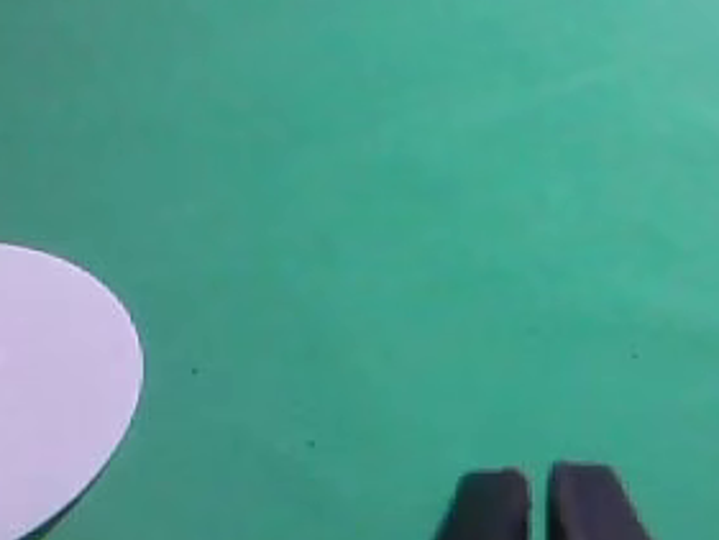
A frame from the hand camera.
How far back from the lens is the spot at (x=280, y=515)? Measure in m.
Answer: Approximately 0.332 m
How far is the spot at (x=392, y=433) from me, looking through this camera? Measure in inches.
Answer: Approximately 13.5 in
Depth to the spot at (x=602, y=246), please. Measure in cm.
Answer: Approximately 37.6 cm
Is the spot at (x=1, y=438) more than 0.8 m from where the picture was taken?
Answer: No
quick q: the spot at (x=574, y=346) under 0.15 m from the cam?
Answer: No
